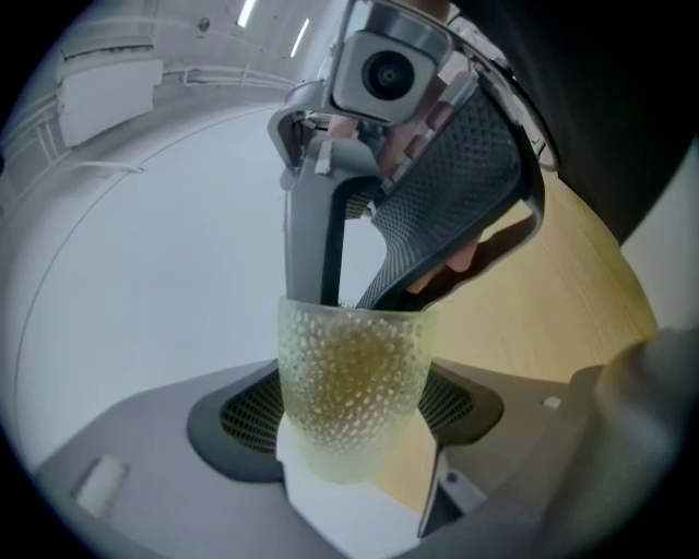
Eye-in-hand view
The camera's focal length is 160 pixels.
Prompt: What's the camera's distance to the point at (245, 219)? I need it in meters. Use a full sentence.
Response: The z-distance from the camera to the point at (245, 219) is 0.559 m.

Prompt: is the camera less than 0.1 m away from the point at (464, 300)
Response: no

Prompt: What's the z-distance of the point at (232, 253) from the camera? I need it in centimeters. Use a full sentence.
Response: From the viewpoint of this photo, the point at (232, 253) is 47.8 cm away.

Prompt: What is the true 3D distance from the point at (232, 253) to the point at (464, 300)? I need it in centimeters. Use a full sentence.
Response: Measured in 3D, the distance from the point at (232, 253) to the point at (464, 300) is 64.7 cm.

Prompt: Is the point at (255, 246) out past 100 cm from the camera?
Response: no

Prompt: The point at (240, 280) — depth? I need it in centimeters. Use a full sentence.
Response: The z-distance from the camera to the point at (240, 280) is 45.4 cm.

